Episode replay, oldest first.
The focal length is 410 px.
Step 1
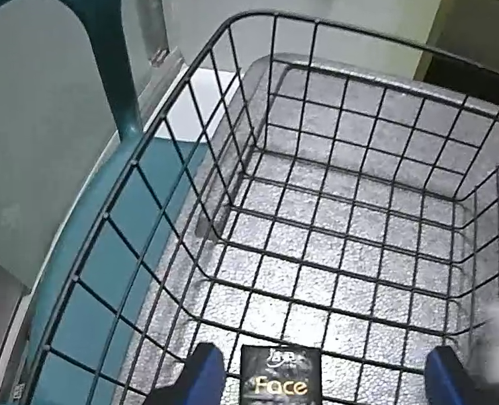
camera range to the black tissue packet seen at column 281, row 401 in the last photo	8in
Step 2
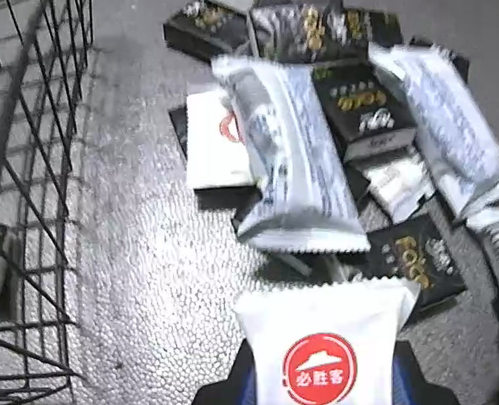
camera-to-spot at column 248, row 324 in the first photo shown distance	10in
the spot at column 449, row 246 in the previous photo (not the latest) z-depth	11in
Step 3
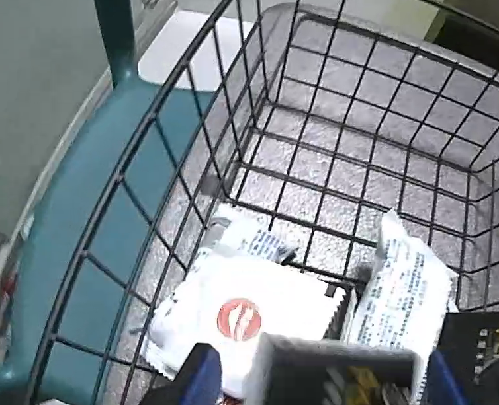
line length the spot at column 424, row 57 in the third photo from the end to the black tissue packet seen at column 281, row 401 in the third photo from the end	18in
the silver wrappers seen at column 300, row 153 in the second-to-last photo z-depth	7in
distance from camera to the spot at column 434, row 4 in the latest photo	8in
